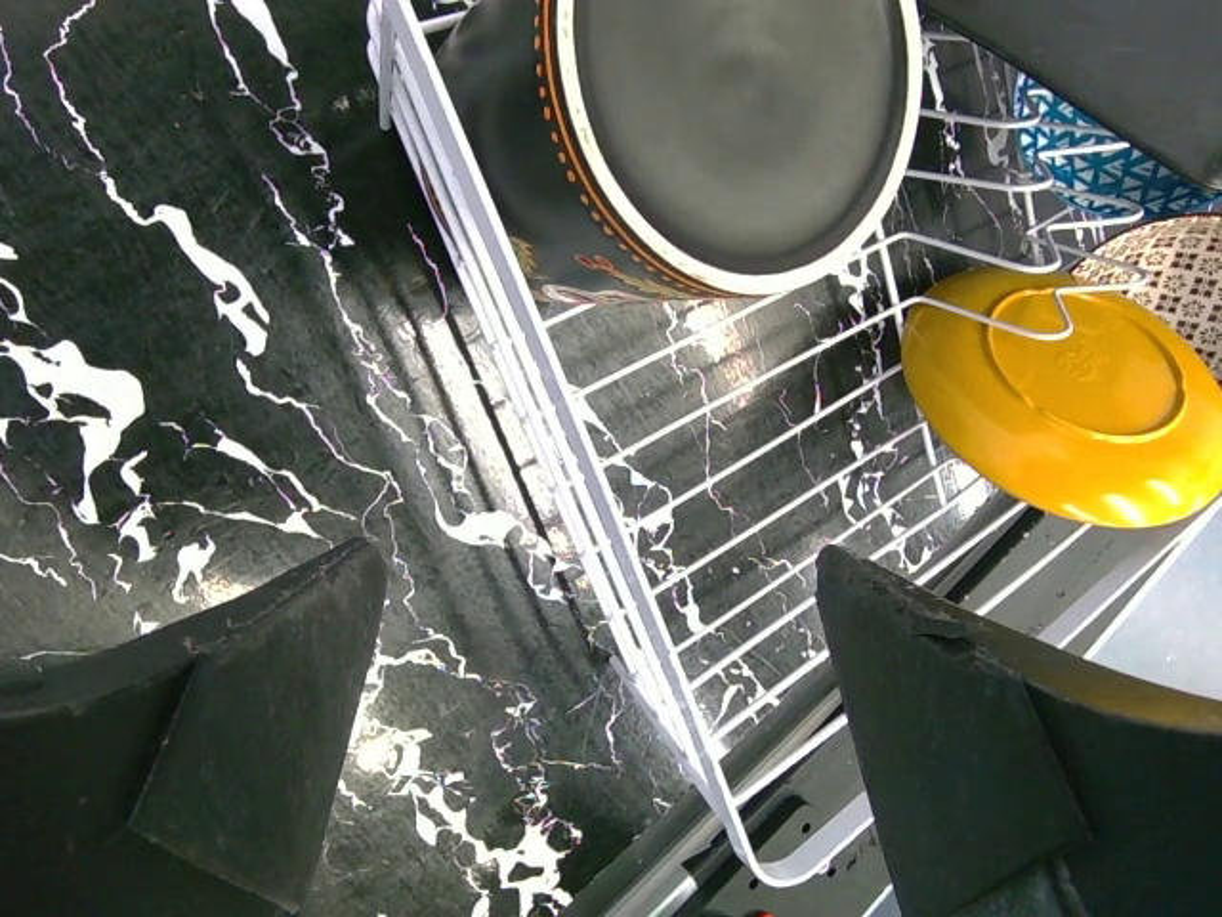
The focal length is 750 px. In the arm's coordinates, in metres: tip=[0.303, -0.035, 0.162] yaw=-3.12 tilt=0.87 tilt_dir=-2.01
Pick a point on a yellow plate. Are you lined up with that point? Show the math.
Yellow plate: pixel (1096, 425)
Spot straight below the gripper: (424, 474)
Error right in the image ≈ 0.255 m
Error up in the image ≈ 0.021 m
Image right, in the arm's axes = (cos(yaw), sin(yaw)) = (cos(-3.12), sin(-3.12)) = (-1.000, -0.022)
Image up, in the arm's axes = (-sin(yaw), cos(yaw)) = (0.022, -1.000)
Move = error right × image right + error up × image up = 0.255 × (-1.000, -0.022) + 0.021 × (0.022, -1.000) = (-0.255, -0.027) m
Goal = tip + move = (0.303, -0.035) + (-0.255, -0.027) = (0.048, -0.062) m
Length of the move = √((-0.255)² + (-0.027)²) = 0.256 m
Lined up (within 0.02 m)? 0.256 ≥ 0.02, so no
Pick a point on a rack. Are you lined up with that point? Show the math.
Rack: pixel (711, 619)
Spot straight below the gripper: (424, 474)
Error right in the image ≈ 0.136 m
Error up in the image ≈ -0.078 m
Image right, in the arm's axes = (cos(yaw), sin(yaw)) = (cos(-3.12), sin(-3.12)) = (-1.000, -0.022)
Image up, in the arm's axes = (-sin(yaw), cos(yaw)) = (0.022, -1.000)
Move = error right × image right + error up × image up = 0.136 × (-1.000, -0.022) + (-0.078) × (0.022, -1.000) = (-0.138, 0.075) m
Goal = tip + move = (0.303, -0.035) + (-0.138, 0.075) = (0.165, 0.040) m
Length of the move = √((-0.138)² + 0.075²) = 0.157 m
Lined up (within 0.02 m)? 0.157 ≥ 0.02, so no
